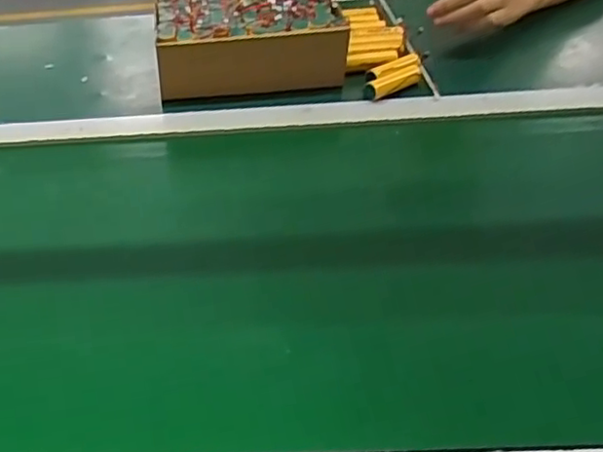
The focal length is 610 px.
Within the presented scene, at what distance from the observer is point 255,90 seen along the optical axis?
2.565 feet

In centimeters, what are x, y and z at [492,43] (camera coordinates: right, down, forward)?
(24.6, -24.8, 92.8)

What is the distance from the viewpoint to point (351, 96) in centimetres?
78.5

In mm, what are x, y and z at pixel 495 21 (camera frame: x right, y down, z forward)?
(224, -249, 836)

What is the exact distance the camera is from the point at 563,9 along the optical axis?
98.1cm

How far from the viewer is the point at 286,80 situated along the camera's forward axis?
0.78 meters

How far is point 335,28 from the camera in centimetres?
74.5

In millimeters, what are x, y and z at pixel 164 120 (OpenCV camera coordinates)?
(-175, -130, 740)

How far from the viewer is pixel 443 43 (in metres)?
0.92

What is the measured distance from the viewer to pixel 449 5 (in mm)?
807

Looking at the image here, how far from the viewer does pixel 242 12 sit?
756mm

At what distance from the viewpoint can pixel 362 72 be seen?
2.594 ft
